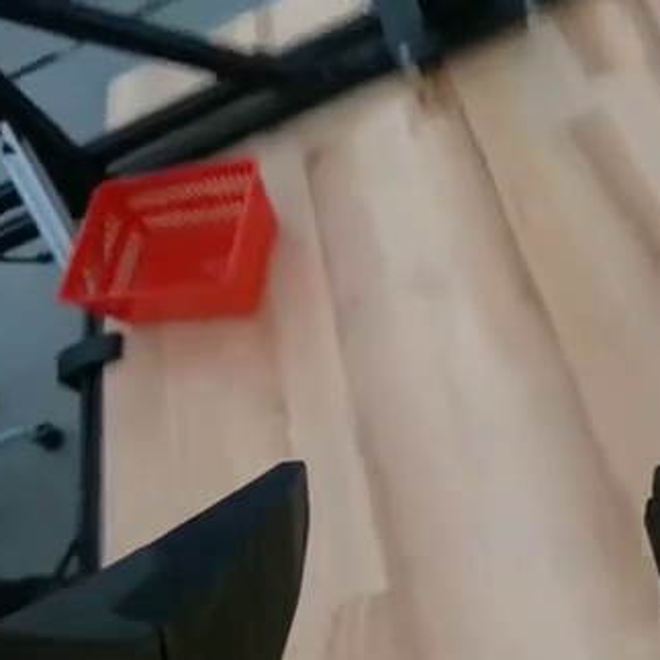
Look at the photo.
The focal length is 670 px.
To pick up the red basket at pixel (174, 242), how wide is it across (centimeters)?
Width-wise, the red basket at pixel (174, 242) comes in at 15.8 centimeters.

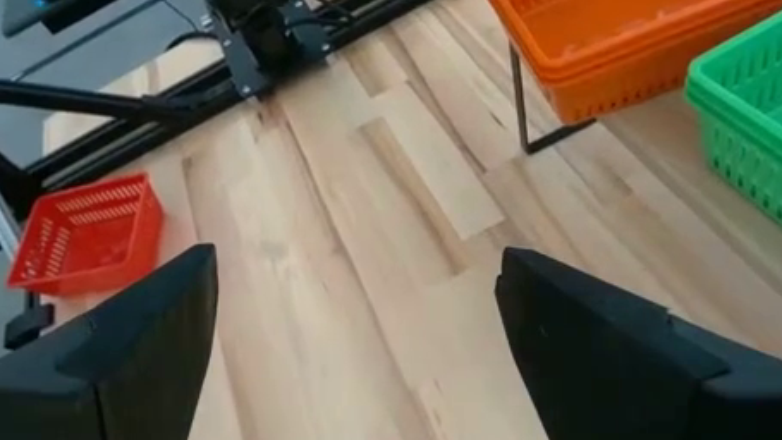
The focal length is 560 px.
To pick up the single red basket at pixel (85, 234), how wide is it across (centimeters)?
Width-wise, the single red basket at pixel (85, 234) comes in at 16.0 centimeters.

